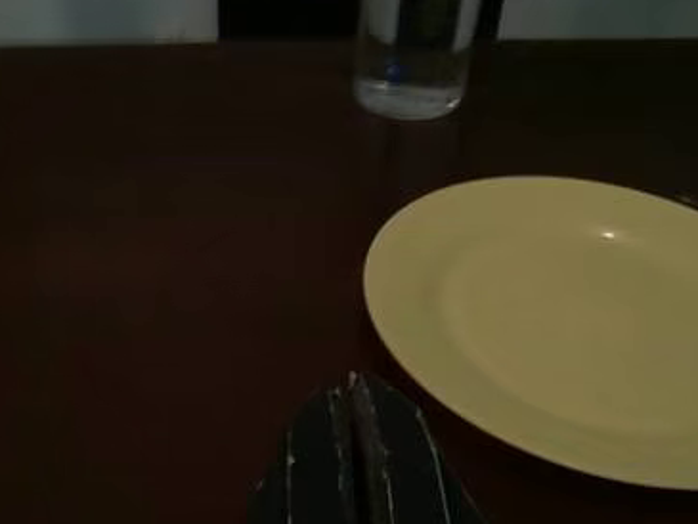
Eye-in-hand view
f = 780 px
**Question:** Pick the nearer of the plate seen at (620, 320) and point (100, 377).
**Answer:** point (100, 377)

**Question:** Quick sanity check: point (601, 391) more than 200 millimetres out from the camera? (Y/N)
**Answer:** Y

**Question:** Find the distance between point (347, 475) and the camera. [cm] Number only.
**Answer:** 8.4

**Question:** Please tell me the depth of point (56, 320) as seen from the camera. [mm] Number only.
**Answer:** 321

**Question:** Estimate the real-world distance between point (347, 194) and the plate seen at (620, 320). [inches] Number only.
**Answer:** 6.1

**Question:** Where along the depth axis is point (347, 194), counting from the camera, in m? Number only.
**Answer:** 0.428

